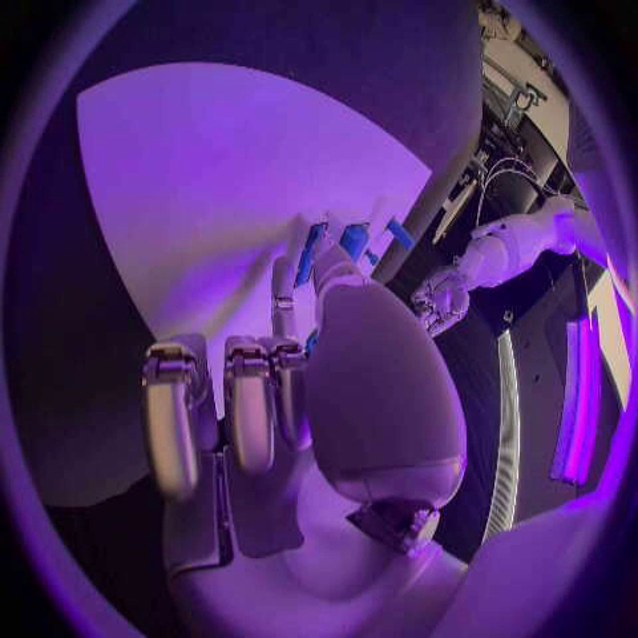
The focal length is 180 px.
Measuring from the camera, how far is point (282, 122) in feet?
0.234

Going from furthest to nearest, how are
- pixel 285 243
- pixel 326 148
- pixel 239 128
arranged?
pixel 285 243 → pixel 326 148 → pixel 239 128

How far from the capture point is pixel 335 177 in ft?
0.405

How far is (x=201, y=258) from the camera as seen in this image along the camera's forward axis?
9.2cm

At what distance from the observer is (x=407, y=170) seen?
186mm

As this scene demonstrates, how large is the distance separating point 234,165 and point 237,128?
1.5cm

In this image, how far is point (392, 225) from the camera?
0.761 feet

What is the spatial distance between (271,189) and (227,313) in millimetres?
88

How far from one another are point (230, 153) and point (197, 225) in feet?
0.112

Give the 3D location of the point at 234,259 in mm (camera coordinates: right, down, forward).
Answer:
(-54, -32, 112)

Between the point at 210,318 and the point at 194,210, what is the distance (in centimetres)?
7.6

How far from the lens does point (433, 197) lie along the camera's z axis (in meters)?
0.372

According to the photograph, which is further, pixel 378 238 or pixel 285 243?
pixel 378 238

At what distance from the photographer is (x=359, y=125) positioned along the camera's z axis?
0.100 meters

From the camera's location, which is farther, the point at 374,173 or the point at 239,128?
the point at 374,173

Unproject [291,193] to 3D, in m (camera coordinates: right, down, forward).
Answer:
(-0.015, -0.067, 0.108)

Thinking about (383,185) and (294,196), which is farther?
(383,185)

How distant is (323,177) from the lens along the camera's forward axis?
0.116 m

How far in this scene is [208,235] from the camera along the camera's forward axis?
0.284 ft

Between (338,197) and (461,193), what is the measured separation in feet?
5.400

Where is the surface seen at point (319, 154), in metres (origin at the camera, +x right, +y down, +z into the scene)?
(0.003, -0.086, 0.100)

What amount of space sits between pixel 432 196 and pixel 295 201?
1.420 feet

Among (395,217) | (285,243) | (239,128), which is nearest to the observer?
(239,128)
